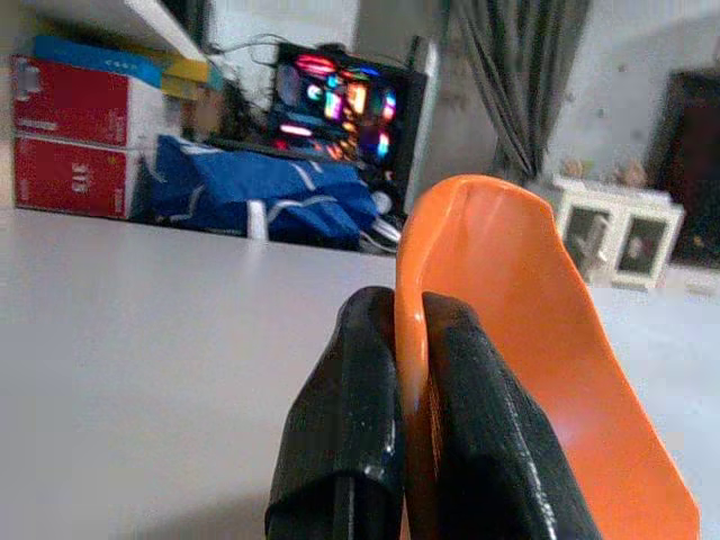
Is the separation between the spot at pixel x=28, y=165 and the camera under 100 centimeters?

yes

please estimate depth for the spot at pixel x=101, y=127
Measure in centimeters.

67.0 centimeters

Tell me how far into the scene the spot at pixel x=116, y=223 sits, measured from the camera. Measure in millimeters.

637 millimeters

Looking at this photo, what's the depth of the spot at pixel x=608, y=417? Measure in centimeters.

20.6 centimeters

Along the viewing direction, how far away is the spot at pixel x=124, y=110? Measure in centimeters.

67.2 centimeters

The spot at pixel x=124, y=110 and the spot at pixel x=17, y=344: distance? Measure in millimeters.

492 millimeters

